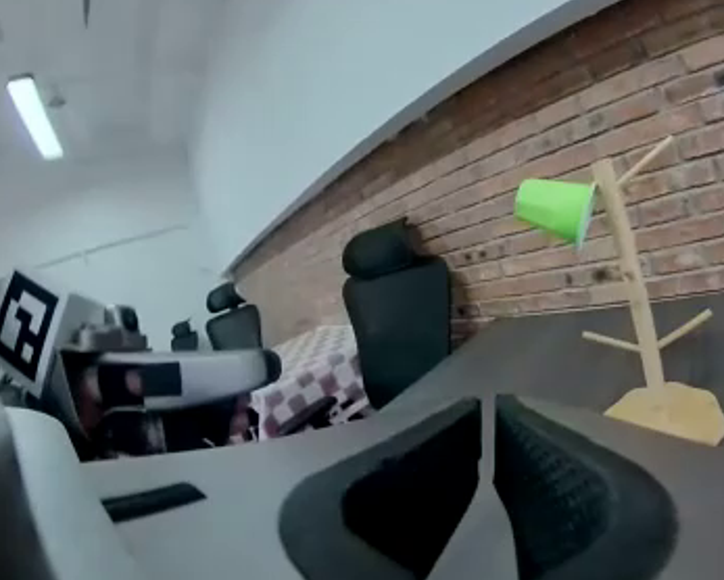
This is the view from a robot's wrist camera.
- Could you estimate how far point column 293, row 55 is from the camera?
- Approx. 122.5 centimetres.
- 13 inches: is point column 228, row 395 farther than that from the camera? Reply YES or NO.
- NO.
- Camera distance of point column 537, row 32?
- Approx. 46.4 centimetres.
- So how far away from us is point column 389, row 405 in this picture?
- Approx. 71.7 centimetres.
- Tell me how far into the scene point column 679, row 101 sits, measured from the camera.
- Approx. 33.7 centimetres.
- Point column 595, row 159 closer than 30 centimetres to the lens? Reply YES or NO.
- NO.
